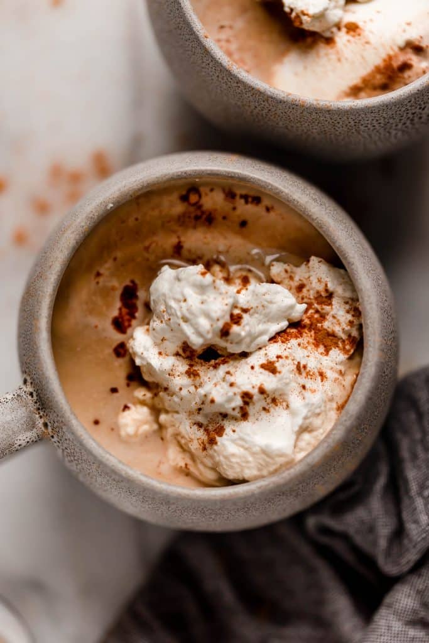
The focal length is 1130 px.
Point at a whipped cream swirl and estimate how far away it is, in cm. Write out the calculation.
Pixel: (244, 367)
Edges: (125, 438), (354, 292)
Size in pixels = √((354 - 125)² + (438 - 292)²) = 272 px
Actual size ≈ 6.7 cm
Distance = focal length · actual size / size in pixels = 1130 · 6.7 / 272 = 27.8 cm
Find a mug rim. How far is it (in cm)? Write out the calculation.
Pixel: (189, 172)
Edges: (24, 298), (390, 303)
Size in pixels = √((390 - 24)² + (303 - 298)²) = 366 px
Actual size ≈ 8.8 cm
Distance = focal length · actual size / size in pixels = 1130 · 8.8 / 366 = 27.2 cm
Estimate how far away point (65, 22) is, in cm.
32.7
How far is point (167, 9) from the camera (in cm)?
27.8
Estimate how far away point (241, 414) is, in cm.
27.3
